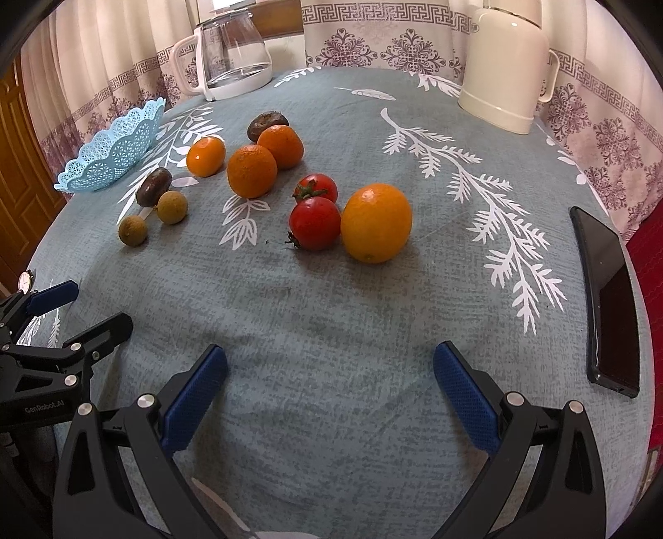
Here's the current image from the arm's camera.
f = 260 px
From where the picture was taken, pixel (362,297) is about 13 centimeters away.
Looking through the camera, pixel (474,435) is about 6 centimeters away.
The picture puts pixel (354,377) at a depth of 10 centimeters.
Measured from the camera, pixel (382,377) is 10 centimeters away.
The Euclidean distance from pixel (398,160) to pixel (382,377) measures 17 centimeters.
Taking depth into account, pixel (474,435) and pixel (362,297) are 8 centimeters apart.
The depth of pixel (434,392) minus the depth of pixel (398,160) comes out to -9 centimeters.
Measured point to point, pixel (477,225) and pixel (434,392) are 11 centimeters apart.
